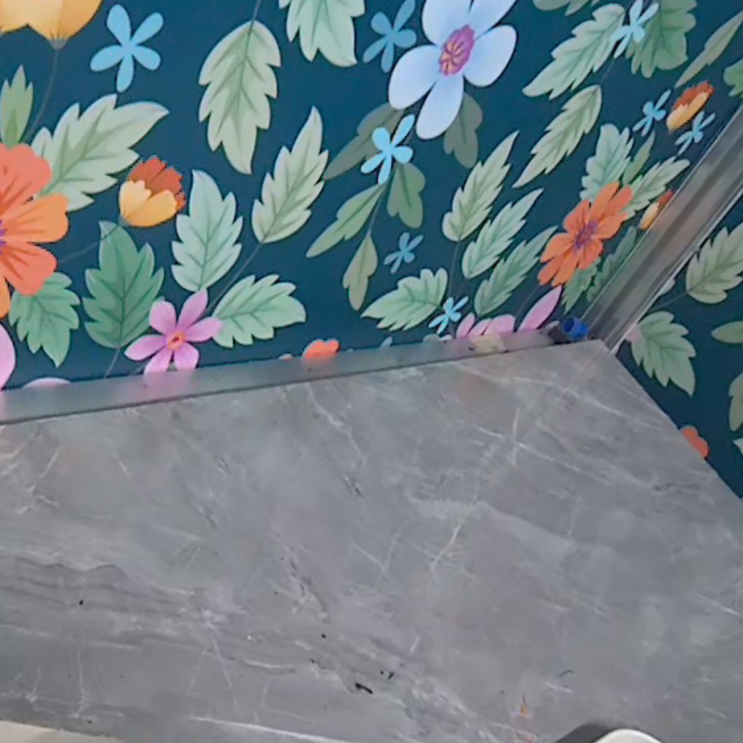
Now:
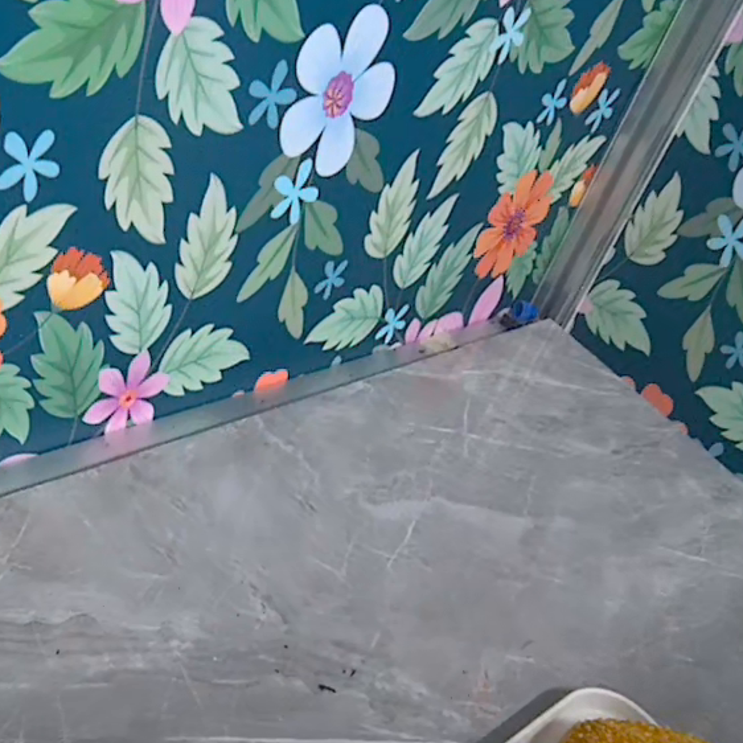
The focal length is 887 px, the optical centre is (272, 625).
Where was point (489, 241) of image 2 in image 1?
[558, 246]
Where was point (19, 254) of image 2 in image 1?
[97, 150]
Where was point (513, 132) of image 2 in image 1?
[609, 135]
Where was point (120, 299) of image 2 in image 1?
[191, 226]
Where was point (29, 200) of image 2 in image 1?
[121, 90]
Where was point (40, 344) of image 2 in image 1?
[98, 258]
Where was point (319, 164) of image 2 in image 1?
[420, 123]
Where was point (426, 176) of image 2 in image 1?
[517, 162]
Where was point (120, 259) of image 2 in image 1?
[201, 181]
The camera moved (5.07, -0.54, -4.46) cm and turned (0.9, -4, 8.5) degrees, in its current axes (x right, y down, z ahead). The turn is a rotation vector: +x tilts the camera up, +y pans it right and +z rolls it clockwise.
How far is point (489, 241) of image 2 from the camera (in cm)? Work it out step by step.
In image 1: (558, 246)
Lens distortion: small, but non-square pixels can throw off triangulation
Depth ~ 72.7 cm
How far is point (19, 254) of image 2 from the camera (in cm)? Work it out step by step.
In image 1: (97, 150)
Lens distortion: small, but non-square pixels can throw off triangulation
Depth ~ 46.0 cm
